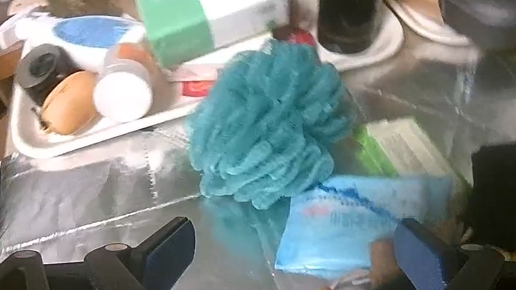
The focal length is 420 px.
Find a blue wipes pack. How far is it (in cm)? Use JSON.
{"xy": [355, 216], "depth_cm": 29.5}
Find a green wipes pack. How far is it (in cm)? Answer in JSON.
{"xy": [400, 143], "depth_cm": 33.7}
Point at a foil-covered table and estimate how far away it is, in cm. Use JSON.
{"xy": [87, 199], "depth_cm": 32.9}
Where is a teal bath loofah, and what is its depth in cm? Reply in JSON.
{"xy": [271, 126], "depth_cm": 25.8}
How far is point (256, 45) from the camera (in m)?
0.385
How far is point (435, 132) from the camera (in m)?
0.371
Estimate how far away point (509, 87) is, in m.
0.405
